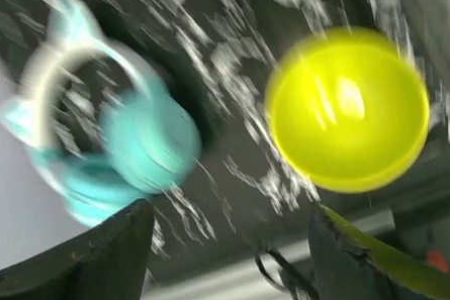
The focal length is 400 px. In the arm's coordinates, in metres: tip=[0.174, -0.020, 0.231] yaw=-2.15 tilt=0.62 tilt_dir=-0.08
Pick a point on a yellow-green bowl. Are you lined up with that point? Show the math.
Yellow-green bowl: at (347, 103)
Spot straight below the gripper: (305, 108)
Offset right in the image ≈ 0.031 m
Offset up in the image ≈ 0.004 m
Image right, in the arm's axes = (cos(yaw), sin(yaw)) = (cos(-2.15), sin(-2.15)) = (-0.547, -0.837)
Image up, in the arm's axes = (-sin(yaw), cos(yaw)) = (0.837, -0.547)
Move = offset right · image right + offset up · image up = 0.031 · (-0.547, -0.837) + 0.004 · (0.837, -0.547) = (-0.014, -0.028) m
Goal = tip + move = (0.174, -0.020) + (-0.014, -0.028) = (0.160, -0.048) m
Length of the move = √((-0.014)² + (-0.028)²) = 0.031 m
Lined up (within 0.02 m)? 0.031 ≥ 0.02, so no
